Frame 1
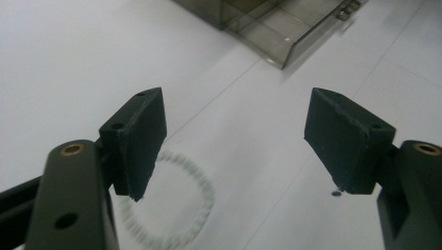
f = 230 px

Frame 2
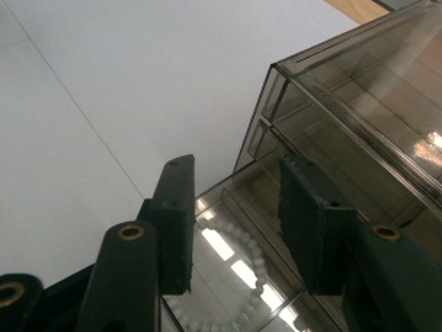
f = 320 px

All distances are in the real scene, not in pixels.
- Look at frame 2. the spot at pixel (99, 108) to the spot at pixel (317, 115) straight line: 17.2 centimetres.
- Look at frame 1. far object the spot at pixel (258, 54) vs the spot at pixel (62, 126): The spot at pixel (258, 54).
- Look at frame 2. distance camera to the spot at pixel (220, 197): 21.5 centimetres.
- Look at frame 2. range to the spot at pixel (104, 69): 26.3 centimetres.
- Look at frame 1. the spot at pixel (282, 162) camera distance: 17.3 centimetres.
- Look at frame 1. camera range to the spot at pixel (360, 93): 21.1 centimetres.
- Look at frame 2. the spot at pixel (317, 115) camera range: 13.6 centimetres.
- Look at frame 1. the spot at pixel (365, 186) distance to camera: 8.2 centimetres.
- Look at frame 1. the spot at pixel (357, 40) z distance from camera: 24.9 centimetres.
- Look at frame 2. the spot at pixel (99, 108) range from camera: 24.1 centimetres.
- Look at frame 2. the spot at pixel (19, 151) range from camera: 21.2 centimetres.
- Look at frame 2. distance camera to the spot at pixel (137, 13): 30.8 centimetres.
